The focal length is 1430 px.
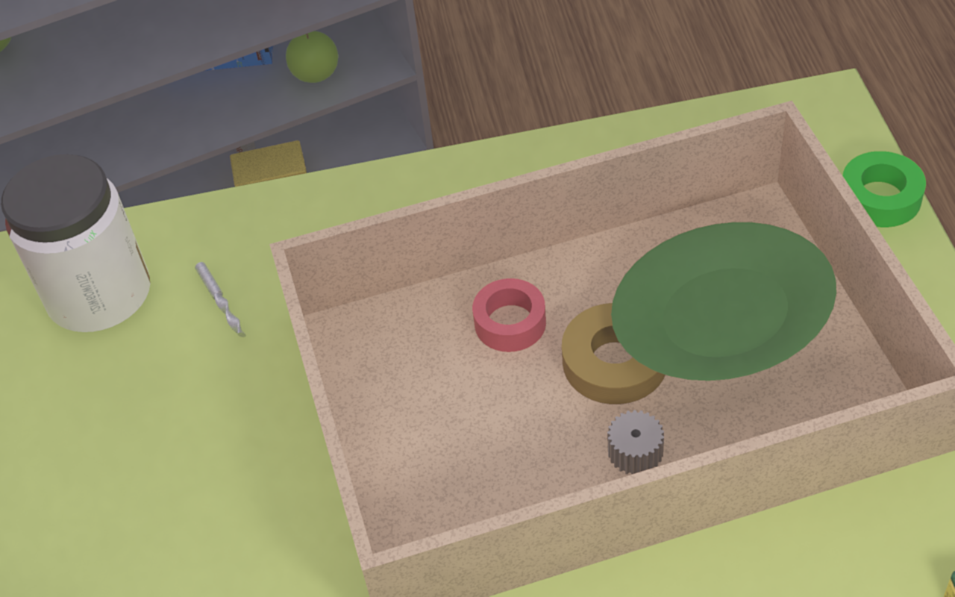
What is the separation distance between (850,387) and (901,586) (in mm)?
144

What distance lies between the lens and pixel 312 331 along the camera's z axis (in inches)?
39.50

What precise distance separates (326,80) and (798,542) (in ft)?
4.296

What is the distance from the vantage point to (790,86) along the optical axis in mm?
1126

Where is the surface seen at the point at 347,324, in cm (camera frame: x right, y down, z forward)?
(-9.2, 1.8, 100.5)

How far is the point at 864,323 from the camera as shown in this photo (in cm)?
97.1

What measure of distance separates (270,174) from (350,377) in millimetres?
1143

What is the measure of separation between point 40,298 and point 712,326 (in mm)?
470

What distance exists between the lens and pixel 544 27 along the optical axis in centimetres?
230.6

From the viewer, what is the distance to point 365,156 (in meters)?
2.136

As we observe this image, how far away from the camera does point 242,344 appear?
3.297ft

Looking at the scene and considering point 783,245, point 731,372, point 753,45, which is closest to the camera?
point 731,372

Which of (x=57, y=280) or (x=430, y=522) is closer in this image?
(x=430, y=522)

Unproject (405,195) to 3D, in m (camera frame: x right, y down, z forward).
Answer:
(-0.055, -0.078, 1.084)

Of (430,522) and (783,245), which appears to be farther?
(783,245)

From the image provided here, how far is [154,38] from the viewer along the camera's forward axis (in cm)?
188.7

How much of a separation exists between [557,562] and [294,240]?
0.922ft

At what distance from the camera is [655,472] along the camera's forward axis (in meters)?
0.825

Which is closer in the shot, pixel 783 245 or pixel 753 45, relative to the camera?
pixel 783 245

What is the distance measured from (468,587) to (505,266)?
265 mm

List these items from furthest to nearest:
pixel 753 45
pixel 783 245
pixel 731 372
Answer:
pixel 753 45 > pixel 783 245 > pixel 731 372

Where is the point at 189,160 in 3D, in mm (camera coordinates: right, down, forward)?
(-394, -188, 1950)

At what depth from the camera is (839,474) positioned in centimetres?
88.3
